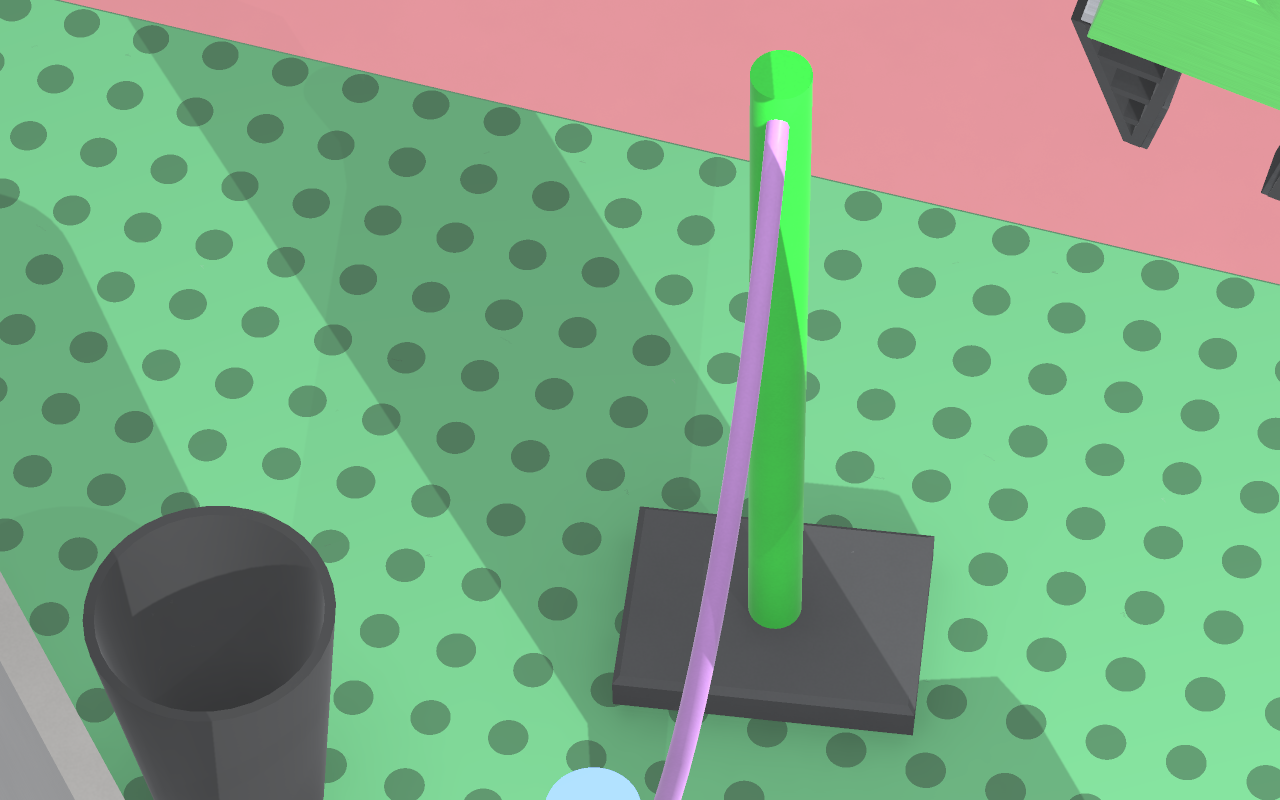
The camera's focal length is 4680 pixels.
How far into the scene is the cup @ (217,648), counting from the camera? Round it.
Approximately 4 ft
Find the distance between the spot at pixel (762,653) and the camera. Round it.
Approximately 4 ft
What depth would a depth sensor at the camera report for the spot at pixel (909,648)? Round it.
Approximately 4 ft
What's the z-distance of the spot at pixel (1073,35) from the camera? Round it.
Approximately 9 ft
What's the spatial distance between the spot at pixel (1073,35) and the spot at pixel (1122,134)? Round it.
Approximately 5 ft
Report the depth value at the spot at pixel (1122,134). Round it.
Approximately 4 ft
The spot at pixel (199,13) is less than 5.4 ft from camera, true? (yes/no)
No
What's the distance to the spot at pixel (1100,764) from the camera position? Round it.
Approximately 4 ft
